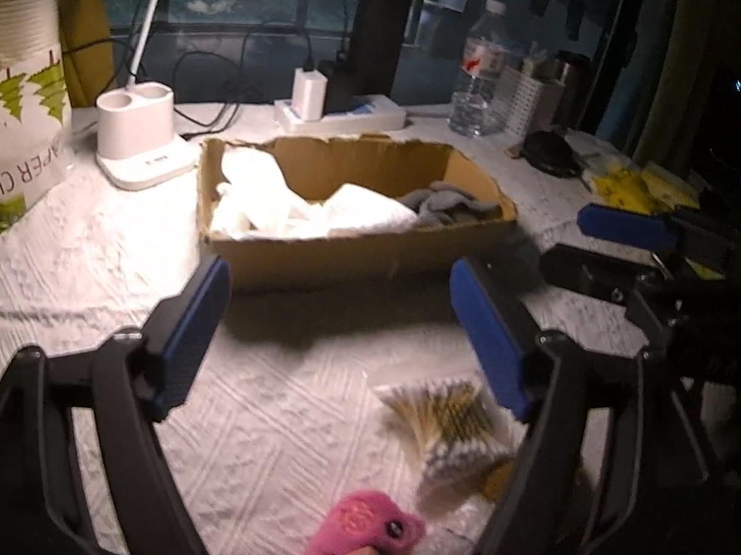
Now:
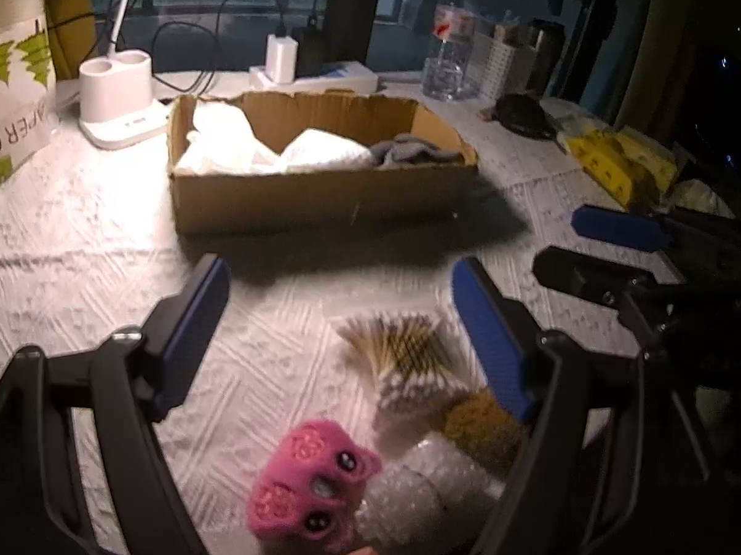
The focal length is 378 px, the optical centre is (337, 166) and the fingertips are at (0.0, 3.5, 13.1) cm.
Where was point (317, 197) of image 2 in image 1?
[356, 257]
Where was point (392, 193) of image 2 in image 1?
[432, 251]
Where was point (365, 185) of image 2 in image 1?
[406, 245]
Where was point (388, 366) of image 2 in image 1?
[435, 436]
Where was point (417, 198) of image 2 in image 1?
[454, 254]
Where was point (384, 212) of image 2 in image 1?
[421, 268]
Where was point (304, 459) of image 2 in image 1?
[354, 531]
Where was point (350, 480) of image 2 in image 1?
[397, 546]
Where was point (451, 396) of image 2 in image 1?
[493, 460]
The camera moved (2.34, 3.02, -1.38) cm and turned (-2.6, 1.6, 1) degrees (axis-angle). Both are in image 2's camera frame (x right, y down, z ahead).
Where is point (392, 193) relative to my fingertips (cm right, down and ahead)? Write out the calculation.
In image 1: (432, 251)
Lens distortion: too large to triangulate
Depth ~ 30.4 cm
Right of the camera = (x - centre x) * depth / focal length = (392 - 337) * 30.4 / 378 = 4.4 cm
Down from the camera = (y - centre y) * depth / focal length = (193 - 166) * 30.4 / 378 = 2.2 cm
From the fingertips = (right, down, depth) - fingertips = (4.4, 2.2, 30.4) - (0.0, 3.5, 13.1) = (4.4, -1.3, 17.3) cm
Between the fingers? no
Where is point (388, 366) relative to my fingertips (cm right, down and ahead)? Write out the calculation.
In image 1: (435, 436)
Lens distortion: too large to triangulate
Depth ~ 18.6 cm
Right of the camera ~ 2.9 cm
Down from the camera ~ 11.1 cm
From the fingertips = (right, down, depth) - fingertips = (2.9, 11.1, 18.6) - (0.0, 3.5, 13.1) = (2.9, 7.6, 5.5) cm
Between the fingers? no
